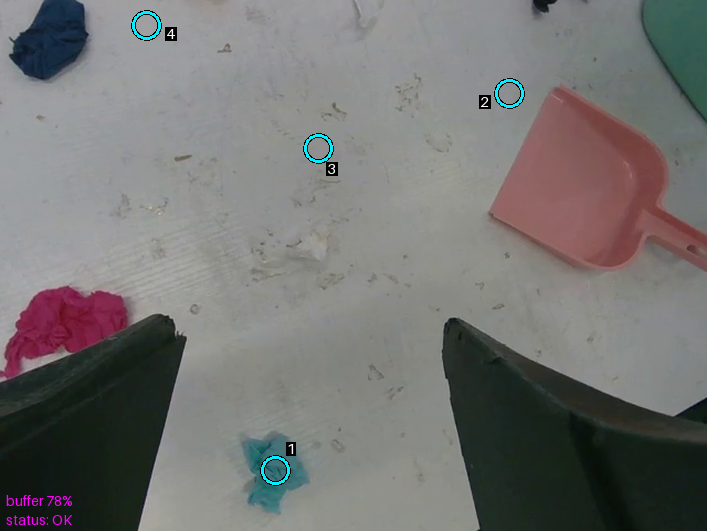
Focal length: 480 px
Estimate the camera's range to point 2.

437 mm.

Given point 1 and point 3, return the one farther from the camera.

Point 3.

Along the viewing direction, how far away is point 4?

344 mm.

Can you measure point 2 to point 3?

189 mm.

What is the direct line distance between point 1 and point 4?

332 mm.

